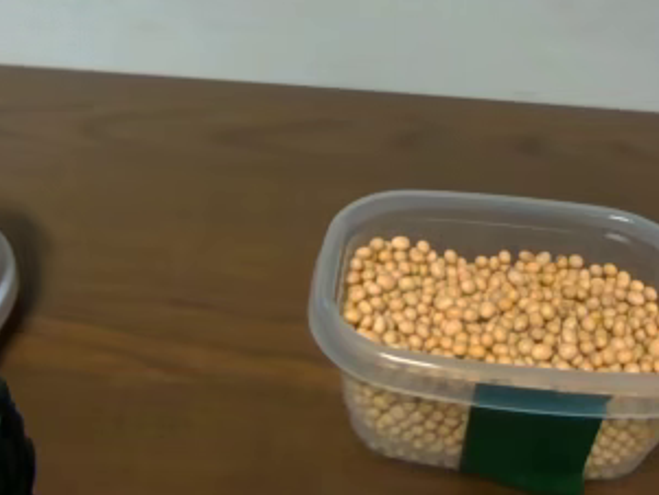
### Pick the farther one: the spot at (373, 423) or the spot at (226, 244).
The spot at (226, 244)

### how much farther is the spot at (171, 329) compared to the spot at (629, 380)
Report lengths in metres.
~0.126 metres

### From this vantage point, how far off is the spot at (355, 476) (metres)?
~0.295 metres

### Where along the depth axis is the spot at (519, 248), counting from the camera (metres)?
~0.332 metres

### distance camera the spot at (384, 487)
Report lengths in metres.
~0.290 metres

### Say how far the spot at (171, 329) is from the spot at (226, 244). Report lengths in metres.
~0.076 metres

